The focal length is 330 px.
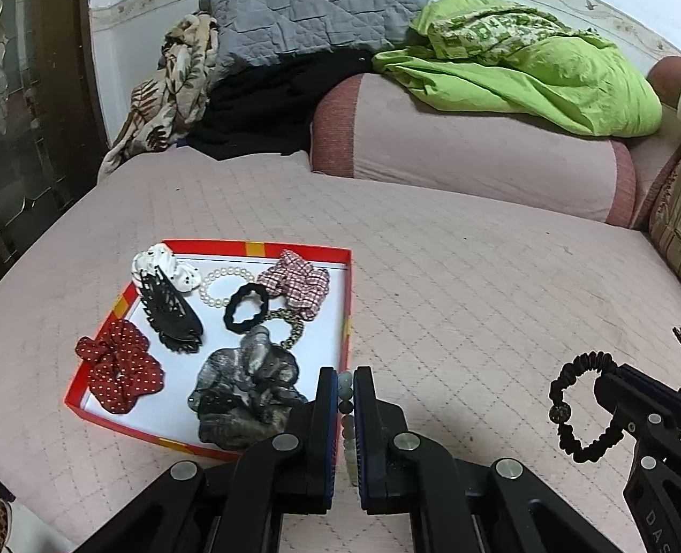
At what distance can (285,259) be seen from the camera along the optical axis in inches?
14.76

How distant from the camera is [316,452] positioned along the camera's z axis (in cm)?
7.2

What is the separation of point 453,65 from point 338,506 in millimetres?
748

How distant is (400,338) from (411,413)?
8.8cm

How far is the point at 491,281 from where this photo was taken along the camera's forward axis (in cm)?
41.5

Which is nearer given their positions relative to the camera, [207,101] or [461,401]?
[461,401]

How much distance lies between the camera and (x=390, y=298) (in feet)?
1.261

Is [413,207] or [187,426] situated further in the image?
[413,207]

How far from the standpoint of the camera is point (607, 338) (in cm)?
33.3

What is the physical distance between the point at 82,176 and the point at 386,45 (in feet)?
3.463

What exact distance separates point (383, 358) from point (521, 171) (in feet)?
1.745

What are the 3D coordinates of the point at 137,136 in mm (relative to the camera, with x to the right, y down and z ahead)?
(-536, -375, 695)

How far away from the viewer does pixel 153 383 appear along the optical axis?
255mm

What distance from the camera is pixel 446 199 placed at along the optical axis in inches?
23.35

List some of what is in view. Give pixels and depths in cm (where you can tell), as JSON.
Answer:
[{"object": "pearl bracelet", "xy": [220, 286]}, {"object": "pink bolster", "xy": [466, 159], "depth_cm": 60.9}, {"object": "black hair tie", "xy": [247, 305]}, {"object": "red-rimmed tray", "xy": [347, 308], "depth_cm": 34.1}, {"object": "pale bead bracelet", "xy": [347, 415]}]

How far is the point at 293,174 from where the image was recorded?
25.45 inches

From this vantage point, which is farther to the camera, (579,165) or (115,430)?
(579,165)

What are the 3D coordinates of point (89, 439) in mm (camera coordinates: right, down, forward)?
(-241, 150, 217)
